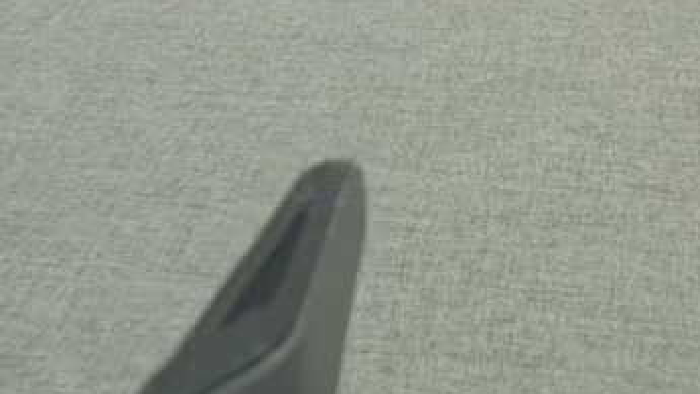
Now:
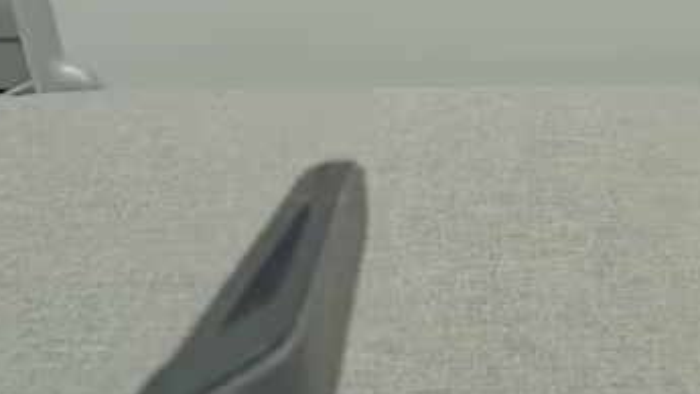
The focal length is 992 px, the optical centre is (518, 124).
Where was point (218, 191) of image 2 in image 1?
out of view
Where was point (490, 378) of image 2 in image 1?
out of view
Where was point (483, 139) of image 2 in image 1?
out of view
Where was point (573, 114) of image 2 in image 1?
out of view
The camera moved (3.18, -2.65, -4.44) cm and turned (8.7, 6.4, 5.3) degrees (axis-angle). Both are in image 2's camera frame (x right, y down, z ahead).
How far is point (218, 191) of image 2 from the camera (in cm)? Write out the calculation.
In image 1: out of view, so can't triangulate
Depth ≈ 36.9 cm
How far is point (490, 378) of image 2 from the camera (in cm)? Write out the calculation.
In image 1: out of view, so can't triangulate
Depth ≈ 28.1 cm
